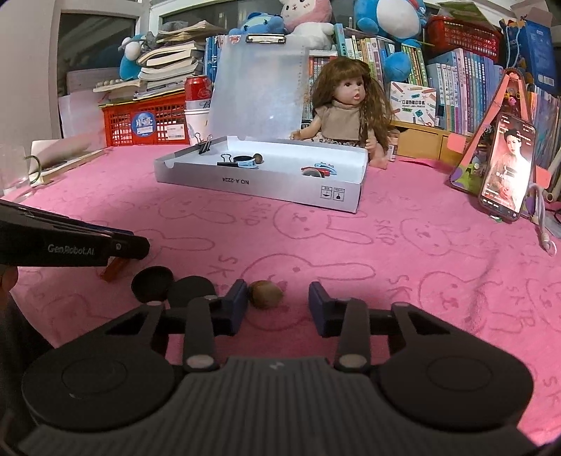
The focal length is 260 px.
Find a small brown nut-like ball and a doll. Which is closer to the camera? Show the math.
Small brown nut-like ball: pixel (265, 295), depth: about 16.0 cm
Doll: pixel (351, 106), depth: about 48.5 cm
Compare the depths: 16.0 < 48.5
Closer to the camera: small brown nut-like ball
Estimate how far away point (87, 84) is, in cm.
59.4
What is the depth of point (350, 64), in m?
0.440
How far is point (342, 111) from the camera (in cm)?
49.7
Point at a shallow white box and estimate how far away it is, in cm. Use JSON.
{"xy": [277, 179], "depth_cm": 30.3}
